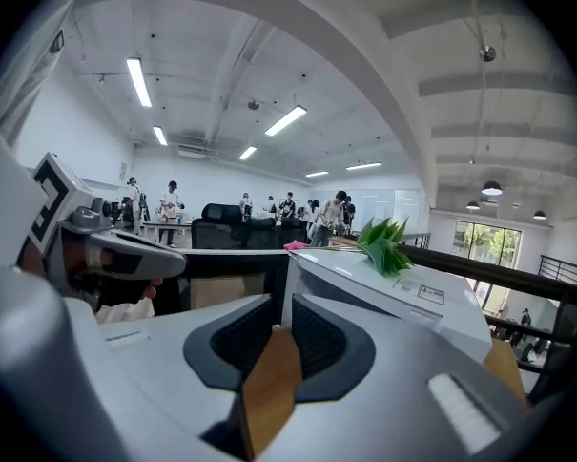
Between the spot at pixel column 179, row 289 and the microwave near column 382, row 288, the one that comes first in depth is the microwave near column 382, row 288.
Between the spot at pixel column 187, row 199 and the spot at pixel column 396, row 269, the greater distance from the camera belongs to the spot at pixel column 187, row 199.
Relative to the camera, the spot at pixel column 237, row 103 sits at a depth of 247cm.
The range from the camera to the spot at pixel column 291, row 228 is 212cm.
